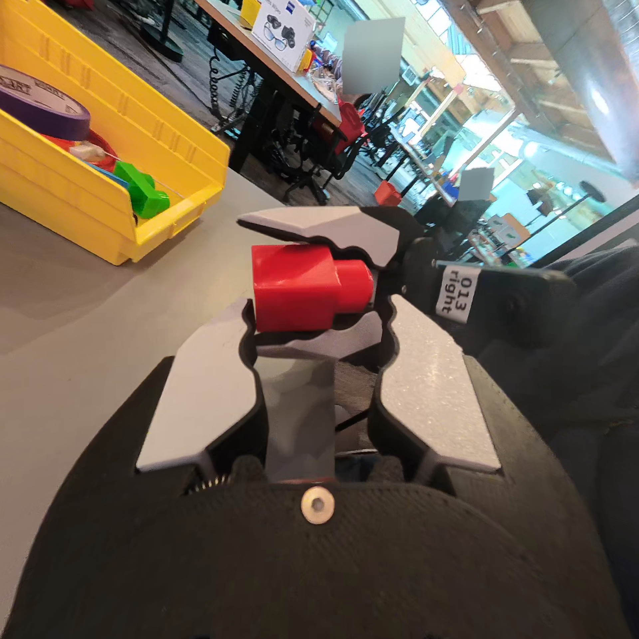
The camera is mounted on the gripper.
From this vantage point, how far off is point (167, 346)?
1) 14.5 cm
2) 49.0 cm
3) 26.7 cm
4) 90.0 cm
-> 3)
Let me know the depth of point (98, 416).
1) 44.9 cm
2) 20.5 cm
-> 2)
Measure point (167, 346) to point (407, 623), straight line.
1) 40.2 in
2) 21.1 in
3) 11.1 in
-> 3)
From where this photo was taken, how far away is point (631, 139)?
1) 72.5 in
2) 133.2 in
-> 2)
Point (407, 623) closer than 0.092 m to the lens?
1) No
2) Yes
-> 2)
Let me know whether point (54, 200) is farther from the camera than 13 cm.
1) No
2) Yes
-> 2)
